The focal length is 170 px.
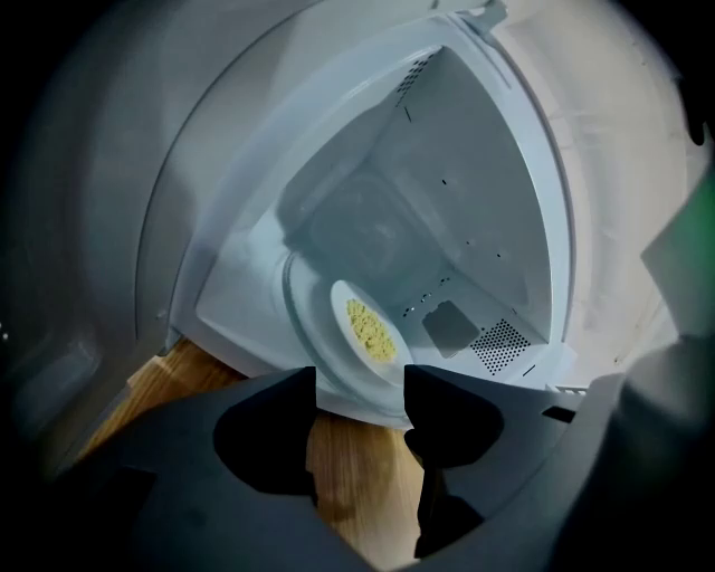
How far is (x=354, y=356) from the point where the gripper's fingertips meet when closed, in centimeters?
3.0

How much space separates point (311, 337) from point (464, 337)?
23.1cm

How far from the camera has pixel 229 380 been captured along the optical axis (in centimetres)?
9.4

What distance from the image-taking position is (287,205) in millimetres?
174

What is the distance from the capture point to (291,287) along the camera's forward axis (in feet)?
0.45

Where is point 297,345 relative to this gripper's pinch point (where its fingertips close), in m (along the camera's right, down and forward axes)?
(-0.051, -0.011, 0.001)

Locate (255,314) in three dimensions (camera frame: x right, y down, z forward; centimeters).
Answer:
(-6.9, 1.9, 10.1)

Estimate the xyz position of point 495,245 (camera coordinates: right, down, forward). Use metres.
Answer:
(0.171, -0.052, 0.175)

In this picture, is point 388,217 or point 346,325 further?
point 388,217

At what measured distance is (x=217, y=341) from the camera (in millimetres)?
79

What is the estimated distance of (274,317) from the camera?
0.361 ft

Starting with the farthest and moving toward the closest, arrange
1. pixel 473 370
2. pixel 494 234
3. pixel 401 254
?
pixel 401 254, pixel 473 370, pixel 494 234

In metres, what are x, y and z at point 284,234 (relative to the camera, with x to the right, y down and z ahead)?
(-0.092, -0.064, 0.193)

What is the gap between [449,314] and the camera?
0.920 ft

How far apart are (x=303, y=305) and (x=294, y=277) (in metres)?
0.03

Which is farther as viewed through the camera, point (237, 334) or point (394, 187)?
point (394, 187)

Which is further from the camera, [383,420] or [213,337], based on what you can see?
[383,420]

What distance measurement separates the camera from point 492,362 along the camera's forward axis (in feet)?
0.58

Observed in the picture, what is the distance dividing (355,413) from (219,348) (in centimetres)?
11.1

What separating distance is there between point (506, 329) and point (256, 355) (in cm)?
28.6

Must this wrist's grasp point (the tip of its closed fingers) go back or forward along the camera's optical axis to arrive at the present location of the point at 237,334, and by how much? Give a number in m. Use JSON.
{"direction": "back", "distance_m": 0.023}

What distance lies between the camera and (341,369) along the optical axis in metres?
0.12

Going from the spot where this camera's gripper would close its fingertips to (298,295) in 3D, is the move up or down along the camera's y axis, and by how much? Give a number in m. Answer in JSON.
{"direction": "up", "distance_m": 0.046}

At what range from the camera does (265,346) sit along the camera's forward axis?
9.6 cm

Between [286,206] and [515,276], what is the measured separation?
0.29 meters

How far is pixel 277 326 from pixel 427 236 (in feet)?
0.99

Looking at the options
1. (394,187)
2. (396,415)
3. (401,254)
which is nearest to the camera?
(396,415)
